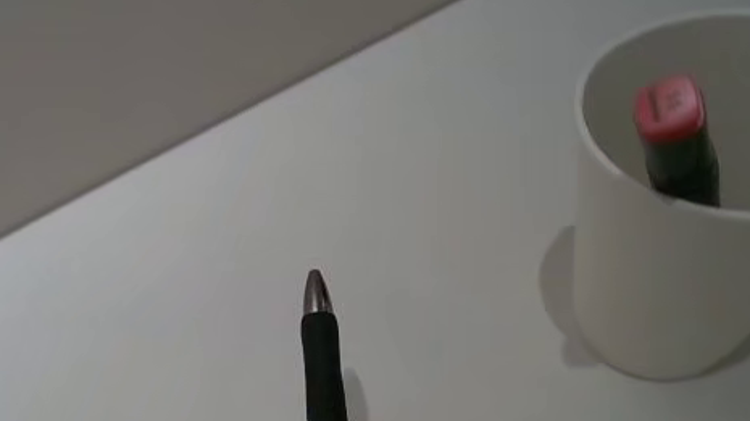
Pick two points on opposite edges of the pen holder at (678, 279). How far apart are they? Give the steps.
Actual size: about 12.4 cm
Opposite edges: (697, 15), (697, 373)
Apparent size = 373 - 15 = 358 px
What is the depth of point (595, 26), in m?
0.38
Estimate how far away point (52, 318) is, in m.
0.32
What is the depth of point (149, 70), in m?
0.36
